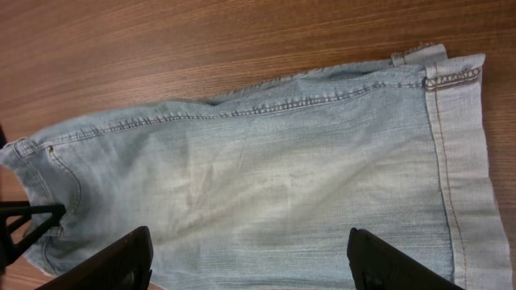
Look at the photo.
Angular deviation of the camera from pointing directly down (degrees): 19
